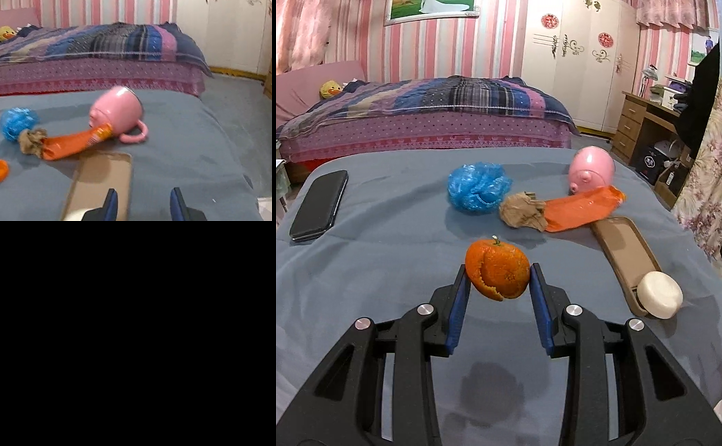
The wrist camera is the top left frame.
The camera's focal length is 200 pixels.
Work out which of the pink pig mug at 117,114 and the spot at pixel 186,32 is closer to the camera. The pink pig mug at 117,114.
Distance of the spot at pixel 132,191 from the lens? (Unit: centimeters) 23.4 centimeters.
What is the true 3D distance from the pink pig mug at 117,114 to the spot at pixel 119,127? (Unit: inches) 0.9 inches.
